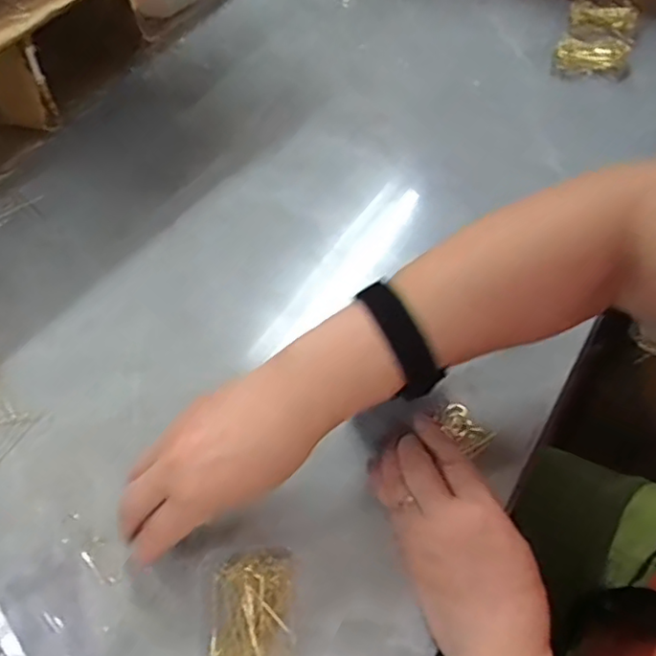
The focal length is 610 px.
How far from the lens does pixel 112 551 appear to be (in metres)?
0.415

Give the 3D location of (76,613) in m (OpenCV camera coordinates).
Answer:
(-0.160, 0.180, 0.395)

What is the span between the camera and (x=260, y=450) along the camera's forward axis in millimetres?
340

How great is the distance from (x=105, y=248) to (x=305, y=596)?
0.360 meters

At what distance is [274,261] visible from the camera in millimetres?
546

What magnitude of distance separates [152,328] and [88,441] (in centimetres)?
10.4

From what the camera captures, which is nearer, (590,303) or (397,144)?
(590,303)

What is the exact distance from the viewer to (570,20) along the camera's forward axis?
68.3cm

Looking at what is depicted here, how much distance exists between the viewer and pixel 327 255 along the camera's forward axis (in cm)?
54.9

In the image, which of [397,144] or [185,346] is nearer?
[185,346]

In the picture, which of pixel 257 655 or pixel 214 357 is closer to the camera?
pixel 257 655

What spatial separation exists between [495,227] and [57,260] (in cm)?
41.7

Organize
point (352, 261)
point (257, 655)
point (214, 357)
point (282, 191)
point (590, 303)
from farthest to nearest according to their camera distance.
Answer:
point (282, 191), point (352, 261), point (214, 357), point (257, 655), point (590, 303)

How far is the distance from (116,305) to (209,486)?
245 mm

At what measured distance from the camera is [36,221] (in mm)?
591

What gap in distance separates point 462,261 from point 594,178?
8.0cm

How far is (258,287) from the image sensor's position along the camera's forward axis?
528 millimetres

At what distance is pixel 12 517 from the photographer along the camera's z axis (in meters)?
0.434

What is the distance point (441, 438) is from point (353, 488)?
7.0 centimetres

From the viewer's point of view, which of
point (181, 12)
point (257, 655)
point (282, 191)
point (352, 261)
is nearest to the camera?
point (257, 655)

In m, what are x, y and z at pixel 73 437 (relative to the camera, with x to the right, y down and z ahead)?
(-0.191, 0.081, 0.458)

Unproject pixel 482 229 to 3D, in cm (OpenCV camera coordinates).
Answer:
(8.4, -5.4, 32.7)

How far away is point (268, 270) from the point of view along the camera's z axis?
1.772 feet
